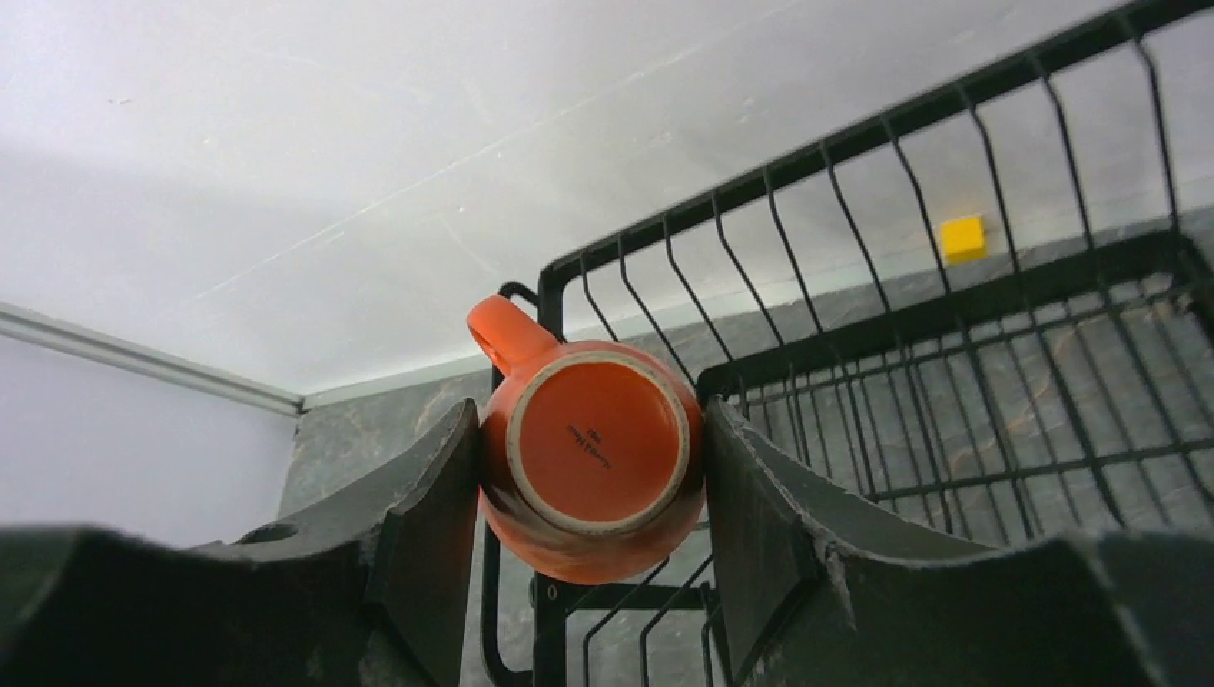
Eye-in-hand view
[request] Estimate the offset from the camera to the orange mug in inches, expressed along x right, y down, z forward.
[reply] -0.1, 1.0, 4.9
